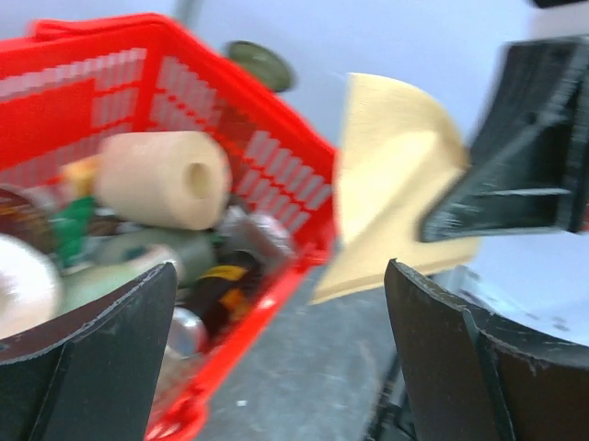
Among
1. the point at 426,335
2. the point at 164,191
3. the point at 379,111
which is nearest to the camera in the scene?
the point at 426,335

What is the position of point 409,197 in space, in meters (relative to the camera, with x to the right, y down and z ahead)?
(0.058, -0.012, 0.205)

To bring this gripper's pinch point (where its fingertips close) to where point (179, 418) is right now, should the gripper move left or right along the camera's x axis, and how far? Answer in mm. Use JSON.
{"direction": "left", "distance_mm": 57}

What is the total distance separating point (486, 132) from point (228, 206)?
1.080 ft

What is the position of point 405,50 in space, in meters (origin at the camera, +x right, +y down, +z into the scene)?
(0.186, -0.288, 0.672)

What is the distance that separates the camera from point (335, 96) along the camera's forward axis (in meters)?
0.770

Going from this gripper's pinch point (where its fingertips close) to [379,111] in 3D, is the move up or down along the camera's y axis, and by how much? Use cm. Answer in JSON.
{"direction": "up", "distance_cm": 6.6}

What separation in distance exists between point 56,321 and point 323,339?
509 mm

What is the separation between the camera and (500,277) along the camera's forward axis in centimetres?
80.2

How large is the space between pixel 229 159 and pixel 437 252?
0.318m

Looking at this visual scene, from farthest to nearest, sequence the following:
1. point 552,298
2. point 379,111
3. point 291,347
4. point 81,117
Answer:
point 552,298, point 291,347, point 81,117, point 379,111

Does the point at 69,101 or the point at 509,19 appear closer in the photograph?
the point at 69,101

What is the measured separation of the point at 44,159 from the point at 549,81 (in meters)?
0.460

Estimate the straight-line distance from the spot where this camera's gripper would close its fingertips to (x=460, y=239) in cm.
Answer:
13.3

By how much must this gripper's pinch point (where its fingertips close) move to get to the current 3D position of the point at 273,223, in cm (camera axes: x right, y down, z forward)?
(-2.0, -1.5, 33.3)

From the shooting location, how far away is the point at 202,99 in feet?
1.528

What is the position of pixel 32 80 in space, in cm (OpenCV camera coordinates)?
(-23.8, -12.8, 35.2)

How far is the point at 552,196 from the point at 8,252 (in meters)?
0.346

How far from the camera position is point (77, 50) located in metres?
0.374

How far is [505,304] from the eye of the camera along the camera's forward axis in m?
0.803

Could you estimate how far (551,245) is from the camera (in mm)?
725

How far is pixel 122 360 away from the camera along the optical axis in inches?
3.80

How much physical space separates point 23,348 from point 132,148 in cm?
39.3

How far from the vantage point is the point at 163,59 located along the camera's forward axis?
46.4cm

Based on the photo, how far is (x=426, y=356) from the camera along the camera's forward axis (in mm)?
107

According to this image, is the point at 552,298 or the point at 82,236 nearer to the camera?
the point at 82,236
